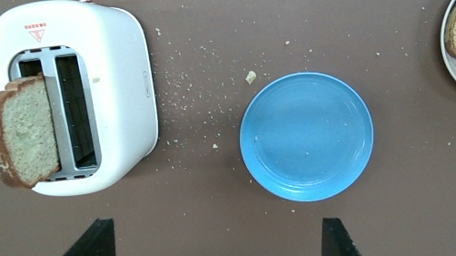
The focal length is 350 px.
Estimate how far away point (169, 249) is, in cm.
58.3
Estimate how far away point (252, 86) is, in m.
0.540
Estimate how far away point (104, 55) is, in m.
0.383
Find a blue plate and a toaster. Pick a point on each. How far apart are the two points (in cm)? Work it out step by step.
Blue plate: pixel (306, 138), depth ≈ 54.4 cm
Toaster: pixel (88, 48), depth ≈ 37.7 cm
Gap across the image ≈ 29.0 cm
Depth gap = 54.4 − 37.7 = 16.7 cm
Straight-line distance = √(gap across the image² + depth gap²) = √(29.0² + 16.7²) = 33.5 cm
